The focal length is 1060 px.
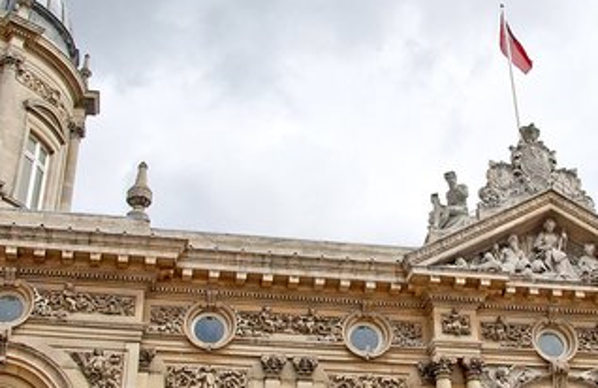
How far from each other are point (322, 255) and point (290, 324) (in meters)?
1.90

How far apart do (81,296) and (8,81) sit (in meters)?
7.93

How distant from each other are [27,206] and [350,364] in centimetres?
1018

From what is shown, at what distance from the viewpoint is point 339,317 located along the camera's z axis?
2439 cm

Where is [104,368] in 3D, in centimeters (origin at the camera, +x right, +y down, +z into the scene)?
(-401, 362, 2267)

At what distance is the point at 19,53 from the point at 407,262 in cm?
1232

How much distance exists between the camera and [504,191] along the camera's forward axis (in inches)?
1045

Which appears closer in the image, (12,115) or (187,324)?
(187,324)

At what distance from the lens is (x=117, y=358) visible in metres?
22.8

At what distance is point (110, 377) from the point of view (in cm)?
2258

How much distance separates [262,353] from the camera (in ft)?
77.8

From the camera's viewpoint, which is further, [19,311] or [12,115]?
[12,115]

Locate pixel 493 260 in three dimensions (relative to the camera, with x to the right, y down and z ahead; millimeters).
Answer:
(4667, 1608, 25078)

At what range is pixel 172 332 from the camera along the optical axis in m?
23.6

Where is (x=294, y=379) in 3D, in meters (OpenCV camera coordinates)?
(-0.08, 4.09, 23.54)

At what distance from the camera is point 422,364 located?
78.5ft

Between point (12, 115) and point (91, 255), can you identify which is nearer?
point (91, 255)

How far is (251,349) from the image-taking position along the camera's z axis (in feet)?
77.9

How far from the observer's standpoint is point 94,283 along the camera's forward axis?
23585mm

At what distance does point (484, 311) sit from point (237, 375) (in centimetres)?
593

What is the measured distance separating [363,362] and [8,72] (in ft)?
40.9
